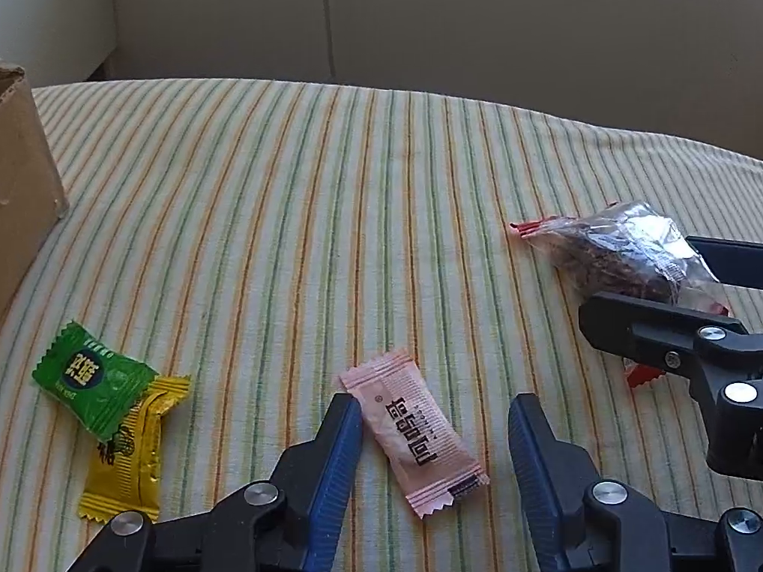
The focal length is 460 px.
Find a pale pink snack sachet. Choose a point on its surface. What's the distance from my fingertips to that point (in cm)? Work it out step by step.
Where the fingertips would meet: pixel (434, 409), depth ≈ 13.1 cm
Pale pink snack sachet: pixel (434, 468), depth ≈ 11.7 cm
Forward = object depth - fingertip depth = 11.7 - 13.1 = -1.4 cm
Right of the fingertips ≈ 0.0 cm
Down from the fingertips ≈ 1.3 cm
Distance = √(forward² + right² + down²) = √((-1.4)² + 0.0² + 1.3²) = 1.9 cm
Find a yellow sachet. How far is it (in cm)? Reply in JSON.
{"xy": [126, 465], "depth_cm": 9.2}
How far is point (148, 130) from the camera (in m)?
0.18
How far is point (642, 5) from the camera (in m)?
0.48
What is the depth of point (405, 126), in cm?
20.9
